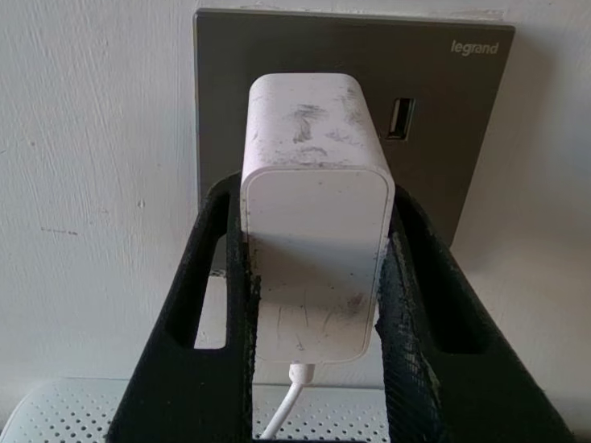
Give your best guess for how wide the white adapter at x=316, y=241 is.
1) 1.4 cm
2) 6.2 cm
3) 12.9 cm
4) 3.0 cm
4) 3.0 cm
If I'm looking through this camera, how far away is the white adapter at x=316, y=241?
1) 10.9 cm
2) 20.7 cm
1) 10.9 cm
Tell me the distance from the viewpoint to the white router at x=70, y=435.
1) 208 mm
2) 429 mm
1) 208 mm
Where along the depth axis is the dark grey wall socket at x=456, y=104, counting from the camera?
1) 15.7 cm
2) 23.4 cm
1) 15.7 cm
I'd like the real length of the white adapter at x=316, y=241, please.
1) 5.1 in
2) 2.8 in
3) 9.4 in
2) 2.8 in
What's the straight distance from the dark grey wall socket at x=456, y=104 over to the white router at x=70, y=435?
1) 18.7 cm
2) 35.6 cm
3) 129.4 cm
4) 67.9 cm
1) 18.7 cm
